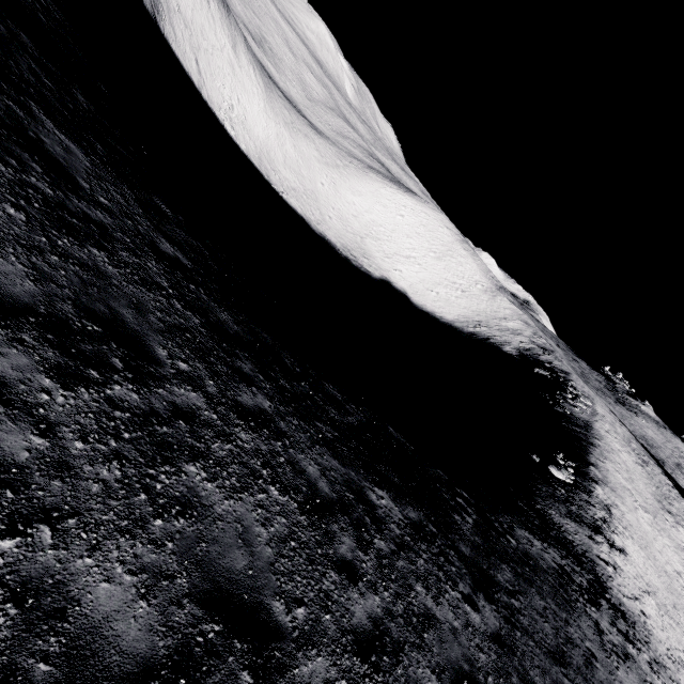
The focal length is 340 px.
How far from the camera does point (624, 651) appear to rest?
15984 millimetres

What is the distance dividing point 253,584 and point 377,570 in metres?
3.25

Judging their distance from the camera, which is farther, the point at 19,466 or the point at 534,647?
the point at 534,647

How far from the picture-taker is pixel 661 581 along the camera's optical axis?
3209 centimetres

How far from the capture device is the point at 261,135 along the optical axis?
202 feet

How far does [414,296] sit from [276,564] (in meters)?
70.9

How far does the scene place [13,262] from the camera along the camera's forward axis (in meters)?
4.47

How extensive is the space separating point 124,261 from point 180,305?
122cm

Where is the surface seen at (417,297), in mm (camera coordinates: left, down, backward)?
(-16042, -9443, -72812)

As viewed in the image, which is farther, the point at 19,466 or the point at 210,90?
the point at 210,90

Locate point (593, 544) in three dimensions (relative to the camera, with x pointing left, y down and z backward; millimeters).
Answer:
(-17777, 14305, -24156)

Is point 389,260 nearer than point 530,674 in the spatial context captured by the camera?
No

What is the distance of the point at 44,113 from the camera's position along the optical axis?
7.16 m

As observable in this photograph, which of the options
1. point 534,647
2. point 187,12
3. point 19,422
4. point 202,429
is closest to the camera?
point 19,422

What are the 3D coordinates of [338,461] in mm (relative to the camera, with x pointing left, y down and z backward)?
(89, 2820, -8094)

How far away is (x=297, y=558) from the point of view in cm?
526

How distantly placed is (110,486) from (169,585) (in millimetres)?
1224

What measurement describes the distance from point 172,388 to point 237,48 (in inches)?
2875

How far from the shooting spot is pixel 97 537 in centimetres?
338

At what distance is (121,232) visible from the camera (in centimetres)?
686

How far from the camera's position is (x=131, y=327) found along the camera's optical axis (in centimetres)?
545

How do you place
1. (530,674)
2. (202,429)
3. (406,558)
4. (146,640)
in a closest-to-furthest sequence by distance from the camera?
(146,640), (202,429), (406,558), (530,674)

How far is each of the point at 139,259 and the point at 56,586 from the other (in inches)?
222
